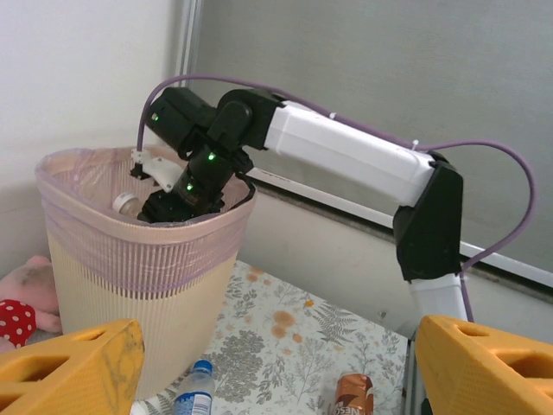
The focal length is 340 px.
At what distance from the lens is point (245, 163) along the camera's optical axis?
16.61 inches

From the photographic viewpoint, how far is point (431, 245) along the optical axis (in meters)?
0.354

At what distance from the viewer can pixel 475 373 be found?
0.067 metres

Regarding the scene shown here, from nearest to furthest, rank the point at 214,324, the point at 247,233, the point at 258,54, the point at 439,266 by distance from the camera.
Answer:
the point at 439,266 < the point at 214,324 < the point at 258,54 < the point at 247,233

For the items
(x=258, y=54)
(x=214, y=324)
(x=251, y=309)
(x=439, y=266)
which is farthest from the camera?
(x=258, y=54)

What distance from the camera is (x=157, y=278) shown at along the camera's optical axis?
38.7 cm

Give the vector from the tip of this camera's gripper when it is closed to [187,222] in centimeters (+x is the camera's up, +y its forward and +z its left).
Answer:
(1.8, 28.1, 9.5)

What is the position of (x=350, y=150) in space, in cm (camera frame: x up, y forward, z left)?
(6.0, 36.2, -8.3)

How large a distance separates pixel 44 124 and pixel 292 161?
0.530 m

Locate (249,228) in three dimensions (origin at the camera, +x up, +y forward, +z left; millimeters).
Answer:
(-61, 996, 68)

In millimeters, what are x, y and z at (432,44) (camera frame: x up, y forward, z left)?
(322, 665, -315)

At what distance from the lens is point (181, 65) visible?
85.3cm

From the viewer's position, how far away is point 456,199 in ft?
1.094

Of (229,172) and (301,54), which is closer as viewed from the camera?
(229,172)

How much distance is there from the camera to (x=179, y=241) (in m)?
0.372

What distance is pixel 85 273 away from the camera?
40.4 cm

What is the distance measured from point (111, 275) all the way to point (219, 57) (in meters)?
0.659

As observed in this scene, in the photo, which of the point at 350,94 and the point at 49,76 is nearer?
the point at 49,76

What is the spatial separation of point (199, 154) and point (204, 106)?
0.061m

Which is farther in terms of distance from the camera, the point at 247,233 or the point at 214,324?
the point at 247,233

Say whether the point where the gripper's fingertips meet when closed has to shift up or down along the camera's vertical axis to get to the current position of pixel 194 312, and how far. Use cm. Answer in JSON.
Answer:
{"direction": "down", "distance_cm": 11.0}

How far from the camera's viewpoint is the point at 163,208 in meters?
0.443

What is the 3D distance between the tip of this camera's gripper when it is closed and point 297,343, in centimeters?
61.0

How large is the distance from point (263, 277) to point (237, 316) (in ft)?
0.508

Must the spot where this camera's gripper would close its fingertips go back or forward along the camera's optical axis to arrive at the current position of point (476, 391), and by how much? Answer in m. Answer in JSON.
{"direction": "back", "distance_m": 0.026}

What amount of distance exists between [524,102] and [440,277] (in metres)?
0.478

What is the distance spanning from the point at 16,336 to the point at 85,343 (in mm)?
541
